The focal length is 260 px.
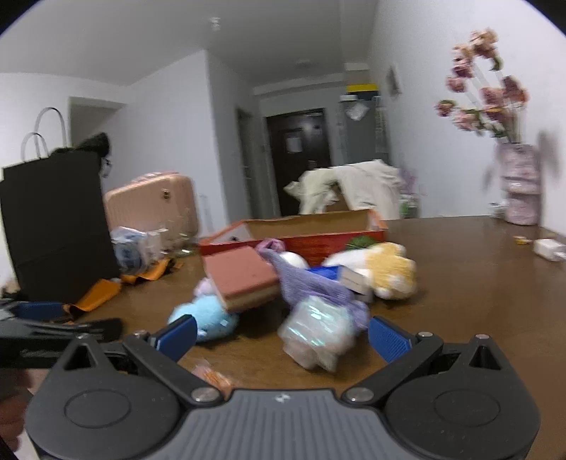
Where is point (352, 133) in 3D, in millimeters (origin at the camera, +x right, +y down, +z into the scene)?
(820, -1464, 2855)

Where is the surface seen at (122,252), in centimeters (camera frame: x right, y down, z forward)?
(-46.2, -1.0, 64.9)

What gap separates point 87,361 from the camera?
2.71 inches

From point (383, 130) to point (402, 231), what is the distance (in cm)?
271.2

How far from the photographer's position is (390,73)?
190.5cm

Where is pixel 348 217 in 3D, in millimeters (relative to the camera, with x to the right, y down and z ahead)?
(151, -90, 601)

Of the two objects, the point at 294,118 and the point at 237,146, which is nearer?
the point at 237,146

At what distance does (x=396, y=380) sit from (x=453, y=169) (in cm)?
152.3

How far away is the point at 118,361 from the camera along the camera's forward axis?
75 mm

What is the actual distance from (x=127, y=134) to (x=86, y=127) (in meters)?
1.051

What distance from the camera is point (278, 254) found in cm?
28.6

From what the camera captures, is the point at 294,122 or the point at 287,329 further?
the point at 294,122

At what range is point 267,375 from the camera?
0.223m

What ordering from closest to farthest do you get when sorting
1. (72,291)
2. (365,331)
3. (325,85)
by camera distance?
(365,331)
(72,291)
(325,85)

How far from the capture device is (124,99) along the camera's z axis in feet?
8.916

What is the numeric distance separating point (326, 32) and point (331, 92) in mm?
1896

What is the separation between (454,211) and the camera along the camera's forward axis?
48.90 inches

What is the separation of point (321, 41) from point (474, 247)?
346.2 cm

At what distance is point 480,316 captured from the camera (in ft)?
0.774

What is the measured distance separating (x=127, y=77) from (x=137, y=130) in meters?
0.824

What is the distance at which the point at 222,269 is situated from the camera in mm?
316

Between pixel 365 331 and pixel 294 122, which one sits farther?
pixel 294 122

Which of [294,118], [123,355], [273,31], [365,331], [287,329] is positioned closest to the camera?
[123,355]
